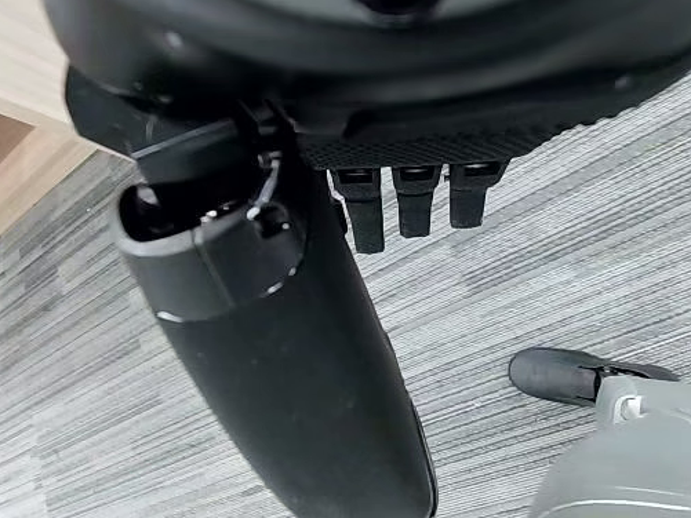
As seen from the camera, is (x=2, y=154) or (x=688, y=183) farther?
(x=2, y=154)

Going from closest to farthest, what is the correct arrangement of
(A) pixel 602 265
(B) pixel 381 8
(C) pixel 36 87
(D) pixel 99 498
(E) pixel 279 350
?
(B) pixel 381 8, (E) pixel 279 350, (C) pixel 36 87, (A) pixel 602 265, (D) pixel 99 498

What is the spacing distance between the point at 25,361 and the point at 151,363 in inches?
17.37

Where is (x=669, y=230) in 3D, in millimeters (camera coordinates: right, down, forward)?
(389, -34, 488)

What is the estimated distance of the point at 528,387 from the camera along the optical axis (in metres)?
0.518

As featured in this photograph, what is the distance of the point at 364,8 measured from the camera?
0.145 feet

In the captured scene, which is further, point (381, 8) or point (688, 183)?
point (688, 183)

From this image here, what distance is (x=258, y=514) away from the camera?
0.701 m

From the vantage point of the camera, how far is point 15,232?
111.4 centimetres

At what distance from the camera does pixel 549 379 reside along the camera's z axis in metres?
0.498

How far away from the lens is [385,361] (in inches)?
3.33

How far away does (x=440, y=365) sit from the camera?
0.587 m

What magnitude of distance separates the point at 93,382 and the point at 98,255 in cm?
27.5

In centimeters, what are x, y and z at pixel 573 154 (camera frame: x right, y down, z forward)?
(29.8, -13.6, 53.9)

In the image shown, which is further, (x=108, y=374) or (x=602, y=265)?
(x=108, y=374)

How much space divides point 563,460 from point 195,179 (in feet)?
0.490

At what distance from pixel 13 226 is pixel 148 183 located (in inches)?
53.08

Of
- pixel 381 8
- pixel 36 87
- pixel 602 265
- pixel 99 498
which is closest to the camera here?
pixel 381 8

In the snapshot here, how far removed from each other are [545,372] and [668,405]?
10.13 inches

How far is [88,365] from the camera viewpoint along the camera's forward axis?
36.58 inches

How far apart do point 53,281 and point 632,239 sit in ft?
3.826

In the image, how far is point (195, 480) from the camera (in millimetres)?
768

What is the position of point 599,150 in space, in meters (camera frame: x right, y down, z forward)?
(0.325, -0.139, 0.527)
